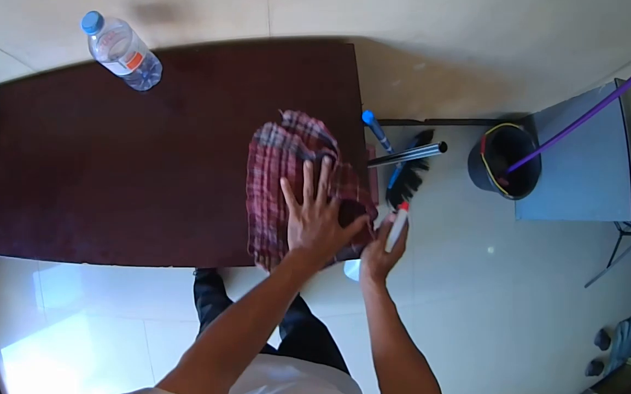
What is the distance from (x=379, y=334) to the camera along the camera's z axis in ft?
1.570

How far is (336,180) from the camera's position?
0.558 meters

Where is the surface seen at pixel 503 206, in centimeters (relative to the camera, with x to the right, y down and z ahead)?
(86.2, 5.9, 137.5)

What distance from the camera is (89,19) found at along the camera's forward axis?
0.317 metres

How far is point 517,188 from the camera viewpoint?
1.284m

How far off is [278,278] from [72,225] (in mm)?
431

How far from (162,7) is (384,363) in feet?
2.124

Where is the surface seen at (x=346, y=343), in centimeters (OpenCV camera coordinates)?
(8.5, 37.4, 80.0)

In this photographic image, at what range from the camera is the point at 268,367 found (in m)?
0.511

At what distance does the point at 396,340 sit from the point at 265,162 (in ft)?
1.177

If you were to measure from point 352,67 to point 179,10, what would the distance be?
32.5 centimetres

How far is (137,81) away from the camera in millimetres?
531

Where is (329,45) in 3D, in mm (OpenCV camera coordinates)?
(31, -282, 587)

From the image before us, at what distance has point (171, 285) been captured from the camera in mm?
2083

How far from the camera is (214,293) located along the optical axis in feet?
3.661

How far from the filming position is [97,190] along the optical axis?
54.9cm

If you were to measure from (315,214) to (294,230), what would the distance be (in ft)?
0.144

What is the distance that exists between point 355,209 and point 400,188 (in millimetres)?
837
